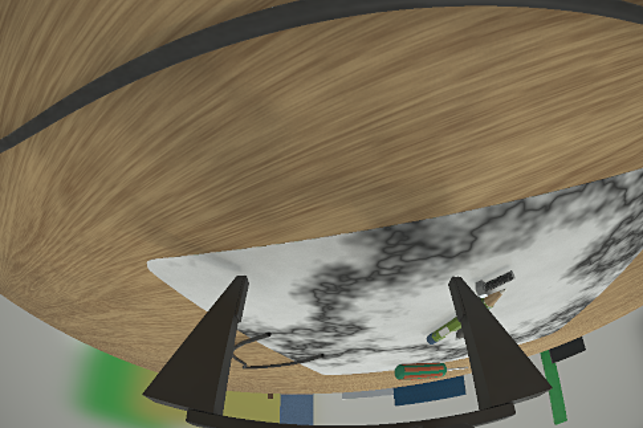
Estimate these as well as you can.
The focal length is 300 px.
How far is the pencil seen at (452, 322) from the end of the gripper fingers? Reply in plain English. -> The distance separating the pencil seen at (452, 322) from the fingertips is 11.6cm.
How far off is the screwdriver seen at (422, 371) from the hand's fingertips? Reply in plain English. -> The Euclidean distance from the gripper fingertips to the screwdriver seen at (422, 371) is 29.2cm.
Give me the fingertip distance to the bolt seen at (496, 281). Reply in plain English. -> Measured from the fingertips, the bolt seen at (496, 281) is 8.6cm away.
